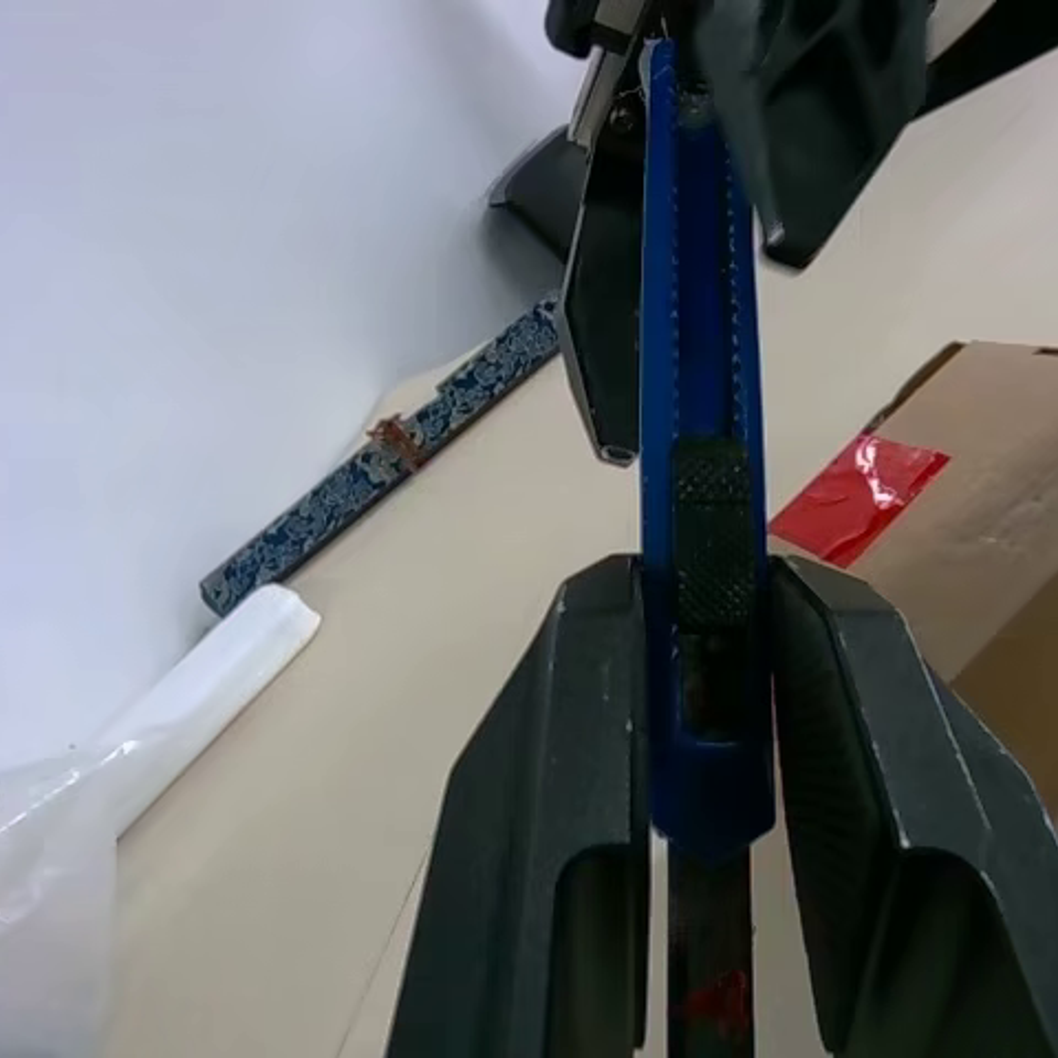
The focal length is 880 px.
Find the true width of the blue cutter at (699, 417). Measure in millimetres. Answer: Somewhere near 14 millimetres.
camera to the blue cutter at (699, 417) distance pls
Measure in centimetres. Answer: The depth is 10.3 centimetres.
